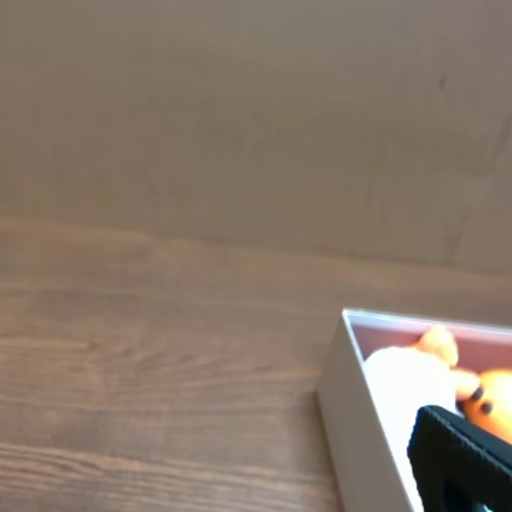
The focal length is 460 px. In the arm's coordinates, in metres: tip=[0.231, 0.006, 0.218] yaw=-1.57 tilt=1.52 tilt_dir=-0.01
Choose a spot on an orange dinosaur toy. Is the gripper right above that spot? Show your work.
Orange dinosaur toy: pixel (511, 406)
Going straight down, the gripper lands: below the picture
Offset right in the picture: about 0.271 m
Offset up in the picture: about 0.185 m
Picture right, in the arm's axes = (cos(yaw), sin(yaw)) = (cos(-1.57), sin(-1.57)) = (0.001, -1.000)
Picture up, in the arm's axes = (-sin(yaw), cos(yaw)) = (1.000, 0.001)
Move = offset right * picture right + offset up * picture up = 0.271 * (0.001, -1.000) + 0.185 * (1.000, 0.001) = (0.185, -0.271) m
Goal = tip + move = (0.231, 0.006) + (0.185, -0.271) = (0.416, -0.265) m
Length of the move = sqrt(0.185^2 + (-0.271)^2) = 0.328 m
Lined up (within 0.02 m)? 0.328 >= 0.02, so no
